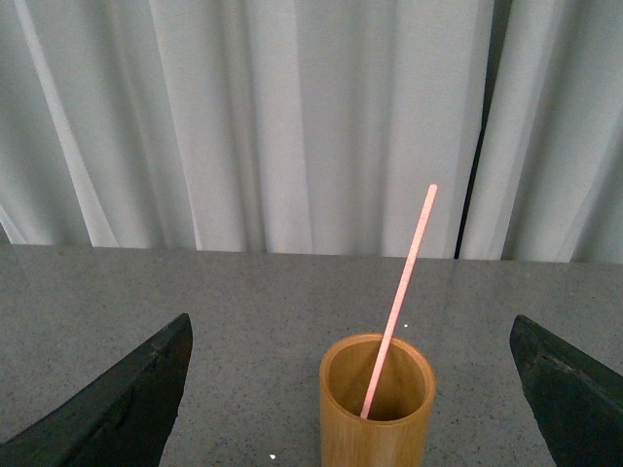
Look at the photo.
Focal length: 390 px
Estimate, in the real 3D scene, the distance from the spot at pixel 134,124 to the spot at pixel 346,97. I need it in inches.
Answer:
13.2 in
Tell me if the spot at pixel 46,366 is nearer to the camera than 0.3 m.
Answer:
nope
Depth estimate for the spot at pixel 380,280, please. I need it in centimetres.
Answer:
59.2 cm
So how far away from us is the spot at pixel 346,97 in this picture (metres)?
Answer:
0.529 m
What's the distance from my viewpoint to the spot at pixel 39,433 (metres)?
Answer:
0.062 m
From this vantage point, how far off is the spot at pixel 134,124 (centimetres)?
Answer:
60.6 cm
